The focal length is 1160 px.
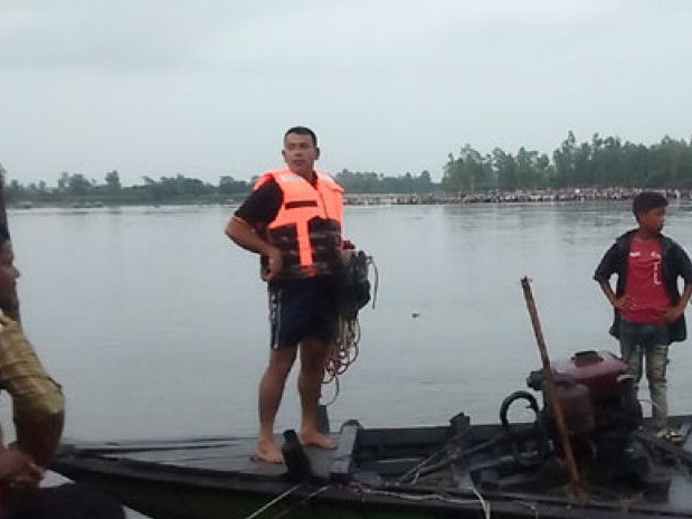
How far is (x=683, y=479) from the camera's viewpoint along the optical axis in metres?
5.58

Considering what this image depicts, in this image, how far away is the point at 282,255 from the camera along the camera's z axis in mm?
5675

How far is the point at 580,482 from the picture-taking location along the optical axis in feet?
17.5

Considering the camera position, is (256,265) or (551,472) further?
(256,265)

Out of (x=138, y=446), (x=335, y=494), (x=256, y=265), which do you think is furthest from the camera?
(x=256, y=265)

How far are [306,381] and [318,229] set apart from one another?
80cm

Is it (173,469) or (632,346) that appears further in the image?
(632,346)

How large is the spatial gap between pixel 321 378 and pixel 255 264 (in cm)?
3043

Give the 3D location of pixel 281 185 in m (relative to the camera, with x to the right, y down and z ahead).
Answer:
(-0.31, -0.36, 5.71)

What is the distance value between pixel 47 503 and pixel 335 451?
377 cm

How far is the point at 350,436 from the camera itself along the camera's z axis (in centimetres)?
620

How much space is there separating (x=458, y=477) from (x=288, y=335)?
1105 millimetres

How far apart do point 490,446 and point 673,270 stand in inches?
65.0

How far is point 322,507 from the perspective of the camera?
5407 mm

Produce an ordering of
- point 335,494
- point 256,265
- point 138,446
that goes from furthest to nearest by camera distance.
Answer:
point 256,265
point 138,446
point 335,494

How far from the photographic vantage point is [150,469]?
5838 millimetres

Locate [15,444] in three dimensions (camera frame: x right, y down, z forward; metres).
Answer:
(-0.94, 0.53, 3.43)

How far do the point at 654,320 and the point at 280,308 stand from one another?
93.3 inches

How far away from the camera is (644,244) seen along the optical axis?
6.80m

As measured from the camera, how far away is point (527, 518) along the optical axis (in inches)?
199

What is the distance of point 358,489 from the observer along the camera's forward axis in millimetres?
5399

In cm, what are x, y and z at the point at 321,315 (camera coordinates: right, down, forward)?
(-12, 28, 579)
